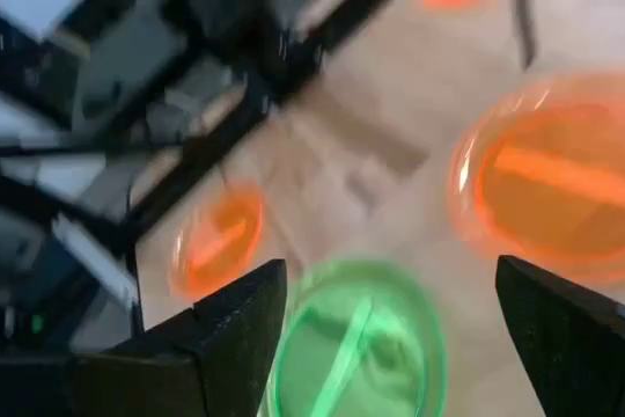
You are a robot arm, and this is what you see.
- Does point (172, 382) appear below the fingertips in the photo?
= yes
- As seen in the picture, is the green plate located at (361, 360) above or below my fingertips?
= below
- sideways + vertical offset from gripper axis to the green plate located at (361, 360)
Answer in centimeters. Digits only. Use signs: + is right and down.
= [-0.8, 13.5]
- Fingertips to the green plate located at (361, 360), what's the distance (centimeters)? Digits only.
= 17.7
